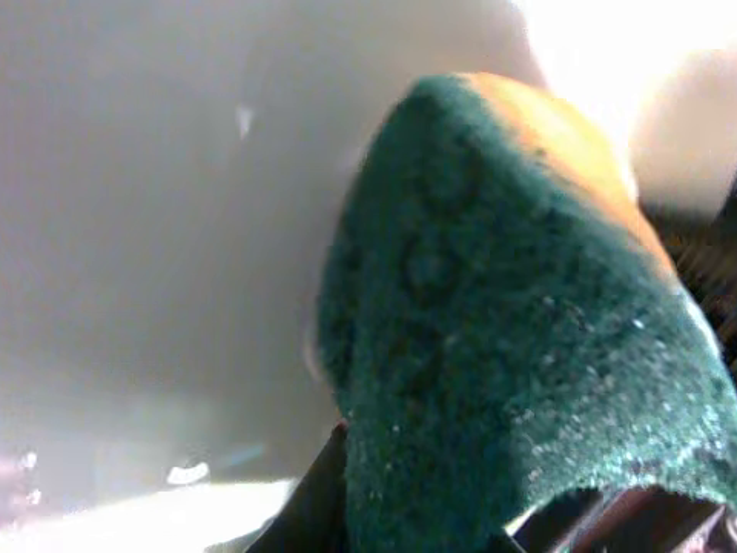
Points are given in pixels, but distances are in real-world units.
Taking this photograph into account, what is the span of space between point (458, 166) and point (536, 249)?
0.050 feet

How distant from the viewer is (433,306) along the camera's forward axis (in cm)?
6.1

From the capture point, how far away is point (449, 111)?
0.07 m

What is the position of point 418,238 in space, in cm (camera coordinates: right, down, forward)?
(0.7, -0.5, 6.5)

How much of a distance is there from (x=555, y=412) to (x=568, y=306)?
0.01 meters

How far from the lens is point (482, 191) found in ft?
0.20

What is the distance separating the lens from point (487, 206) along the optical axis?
0.203 ft

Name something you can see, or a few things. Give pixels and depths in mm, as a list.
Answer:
- sponge (507,321): 57 mm

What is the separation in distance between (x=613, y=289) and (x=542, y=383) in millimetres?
14

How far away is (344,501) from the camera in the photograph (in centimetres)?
6.5

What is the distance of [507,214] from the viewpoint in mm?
61

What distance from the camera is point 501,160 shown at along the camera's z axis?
6.3 cm

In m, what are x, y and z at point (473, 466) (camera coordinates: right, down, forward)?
(0.012, 0.021, 0.056)

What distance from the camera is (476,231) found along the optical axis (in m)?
0.06
